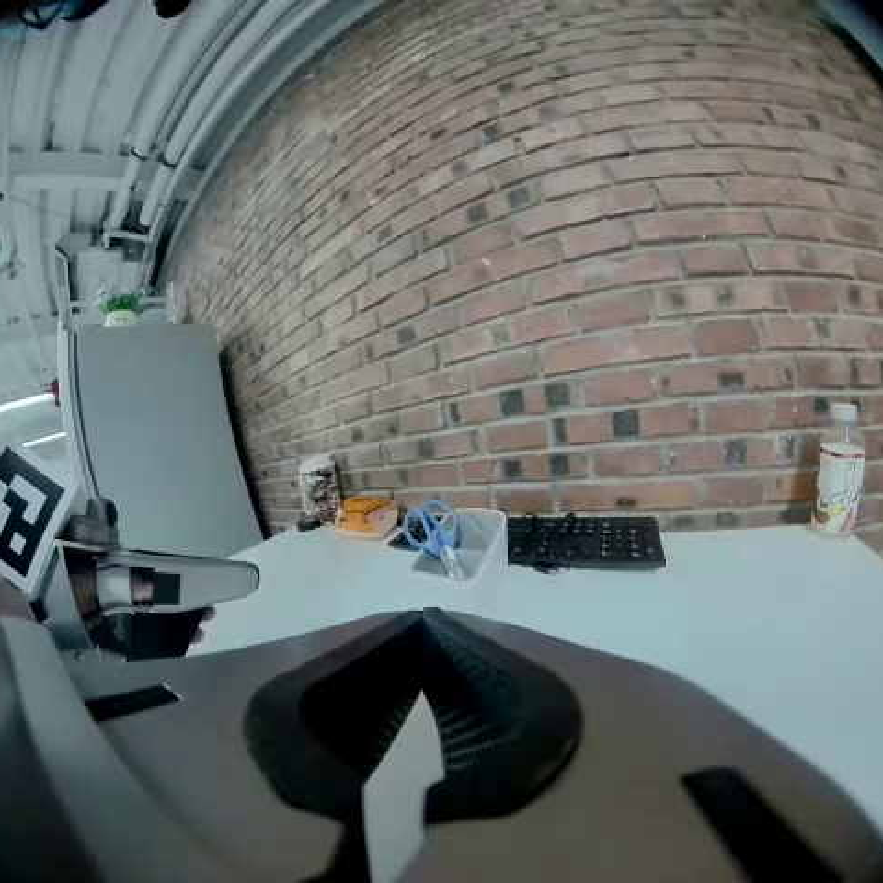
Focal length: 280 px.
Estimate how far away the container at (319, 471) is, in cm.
72.1
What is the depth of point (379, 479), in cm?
65.4
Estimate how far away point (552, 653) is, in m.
0.069
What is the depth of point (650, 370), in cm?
32.9
